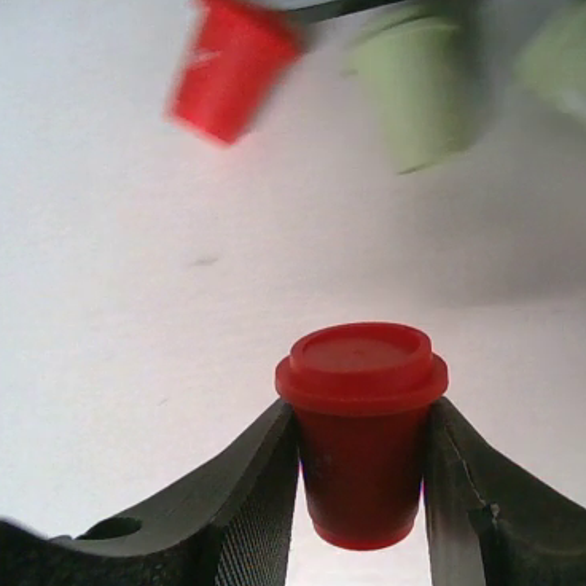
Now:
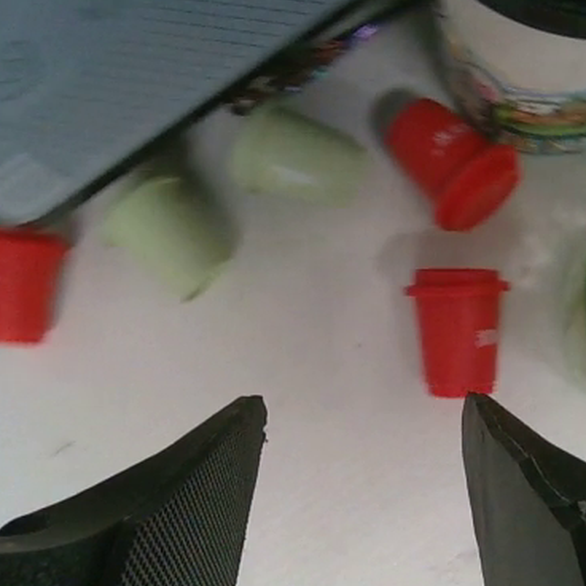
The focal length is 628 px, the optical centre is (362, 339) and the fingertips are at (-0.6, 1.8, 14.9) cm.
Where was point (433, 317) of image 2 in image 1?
out of view
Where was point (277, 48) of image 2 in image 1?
out of view
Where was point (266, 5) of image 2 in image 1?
out of view
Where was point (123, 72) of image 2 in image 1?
out of view
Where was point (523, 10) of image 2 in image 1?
out of view
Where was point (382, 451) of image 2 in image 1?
[525, 432]
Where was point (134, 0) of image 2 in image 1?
out of view
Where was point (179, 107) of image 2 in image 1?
out of view
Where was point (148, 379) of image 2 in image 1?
[321, 237]
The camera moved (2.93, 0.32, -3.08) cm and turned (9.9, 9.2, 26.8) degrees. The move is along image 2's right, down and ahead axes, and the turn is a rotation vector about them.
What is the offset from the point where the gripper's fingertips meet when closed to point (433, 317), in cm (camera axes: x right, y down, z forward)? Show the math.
In image 1: out of view, so can't triangulate
Depth: about 20.9 cm
Right of the camera = (x - centre x) * depth / focal length = (433 - 362) * 20.9 / 628 = 2.4 cm
Down from the camera = (y - centre y) * depth / focal length = (317 - 339) * 20.9 / 628 = -0.7 cm
From the fingertips = (right, down, depth) - fingertips = (2.4, -0.7, 20.9) - (-0.6, 1.8, 14.9) = (3.0, -2.5, 6.0) cm
Would closing now pinch that exact spot? no
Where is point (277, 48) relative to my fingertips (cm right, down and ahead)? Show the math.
In image 1: out of view, so can't triangulate
Depth: about 20.2 cm
Right of the camera: about -2.8 cm
Down from the camera: about -9.5 cm
From the fingertips = (right, down, depth) - fingertips = (-2.8, -9.5, 20.2) - (-0.6, 1.8, 14.9) = (-2.2, -11.3, 5.3) cm
Would closing now pinch that exact spot? no
